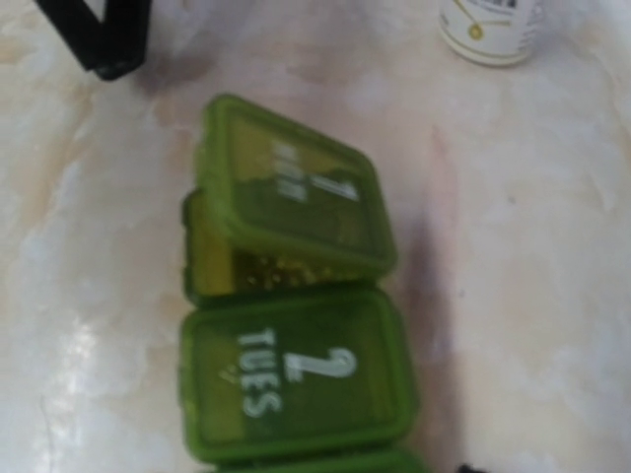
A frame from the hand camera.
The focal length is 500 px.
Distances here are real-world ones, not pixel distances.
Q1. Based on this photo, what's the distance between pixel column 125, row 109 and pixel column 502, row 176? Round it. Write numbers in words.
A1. Eleven centimetres

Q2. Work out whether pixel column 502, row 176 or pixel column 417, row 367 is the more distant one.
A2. Pixel column 502, row 176

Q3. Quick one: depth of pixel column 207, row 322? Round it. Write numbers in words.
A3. Nine centimetres

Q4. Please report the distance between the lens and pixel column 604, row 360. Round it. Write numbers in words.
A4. Eleven centimetres

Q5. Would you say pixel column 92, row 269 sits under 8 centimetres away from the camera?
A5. No

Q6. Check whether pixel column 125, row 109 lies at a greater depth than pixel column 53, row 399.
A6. Yes

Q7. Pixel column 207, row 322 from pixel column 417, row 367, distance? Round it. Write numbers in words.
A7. Five centimetres

